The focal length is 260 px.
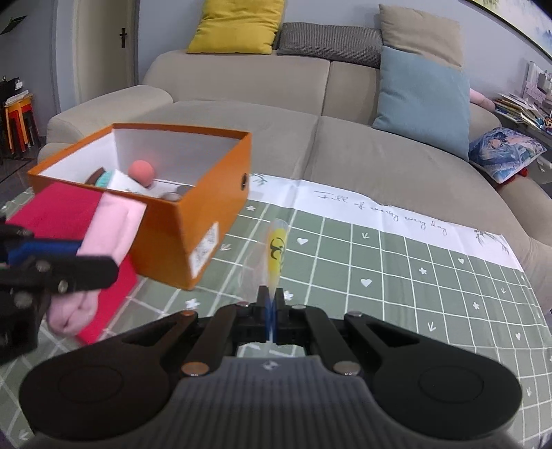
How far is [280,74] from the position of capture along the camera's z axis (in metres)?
0.964

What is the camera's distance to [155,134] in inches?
15.14

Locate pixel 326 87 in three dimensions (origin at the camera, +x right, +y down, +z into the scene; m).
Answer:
(0.229, -0.623, 0.960)

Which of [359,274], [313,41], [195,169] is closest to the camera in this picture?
[359,274]

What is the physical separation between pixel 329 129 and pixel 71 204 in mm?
750

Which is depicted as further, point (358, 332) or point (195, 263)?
point (195, 263)

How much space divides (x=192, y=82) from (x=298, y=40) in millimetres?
530

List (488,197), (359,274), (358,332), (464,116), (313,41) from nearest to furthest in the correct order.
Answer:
1. (358,332)
2. (359,274)
3. (488,197)
4. (464,116)
5. (313,41)

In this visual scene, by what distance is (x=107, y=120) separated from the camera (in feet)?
2.453

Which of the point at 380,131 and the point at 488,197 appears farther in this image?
the point at 380,131

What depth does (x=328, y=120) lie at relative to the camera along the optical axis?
847 millimetres

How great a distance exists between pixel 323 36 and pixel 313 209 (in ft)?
3.183

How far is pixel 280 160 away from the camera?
576 mm

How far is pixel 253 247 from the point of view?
0.335m

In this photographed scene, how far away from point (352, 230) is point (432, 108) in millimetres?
793

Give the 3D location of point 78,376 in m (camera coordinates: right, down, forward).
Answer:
(-0.049, 0.036, 0.044)

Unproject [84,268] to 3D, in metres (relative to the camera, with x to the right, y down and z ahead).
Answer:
(-0.082, 0.015, 0.090)

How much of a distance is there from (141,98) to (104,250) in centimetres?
112.2

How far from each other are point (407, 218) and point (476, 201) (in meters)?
0.325

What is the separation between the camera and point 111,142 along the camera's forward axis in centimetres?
40.3

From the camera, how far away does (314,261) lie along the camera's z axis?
32.5 cm

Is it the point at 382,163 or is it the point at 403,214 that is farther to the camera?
the point at 382,163

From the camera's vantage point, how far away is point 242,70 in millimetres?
983
